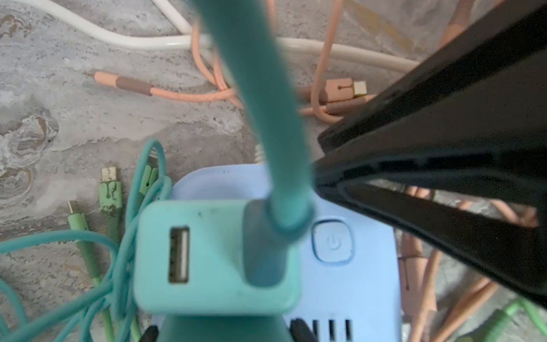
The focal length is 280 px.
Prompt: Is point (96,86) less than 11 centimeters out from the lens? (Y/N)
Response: N

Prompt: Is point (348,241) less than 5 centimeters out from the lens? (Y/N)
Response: N

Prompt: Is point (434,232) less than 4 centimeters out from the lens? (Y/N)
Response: N

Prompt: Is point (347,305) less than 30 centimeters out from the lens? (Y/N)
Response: Y

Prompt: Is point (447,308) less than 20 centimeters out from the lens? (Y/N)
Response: Y

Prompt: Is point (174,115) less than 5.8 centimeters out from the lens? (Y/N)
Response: N

